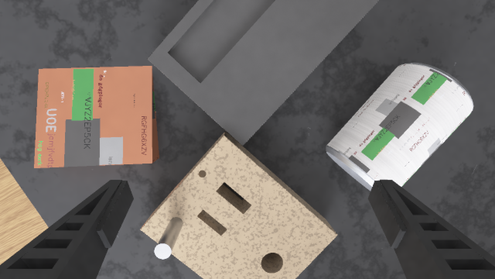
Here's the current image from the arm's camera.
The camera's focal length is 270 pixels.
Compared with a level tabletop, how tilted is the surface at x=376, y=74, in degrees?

0 deg

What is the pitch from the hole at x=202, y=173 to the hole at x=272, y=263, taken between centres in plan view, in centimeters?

11.4 centimetres

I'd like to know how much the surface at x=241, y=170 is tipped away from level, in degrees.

0 deg

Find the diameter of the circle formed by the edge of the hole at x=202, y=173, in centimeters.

0.7 centimetres

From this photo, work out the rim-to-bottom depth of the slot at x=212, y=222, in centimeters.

1.2 centimetres

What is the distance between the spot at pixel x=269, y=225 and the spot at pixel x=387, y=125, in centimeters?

14.1 centimetres

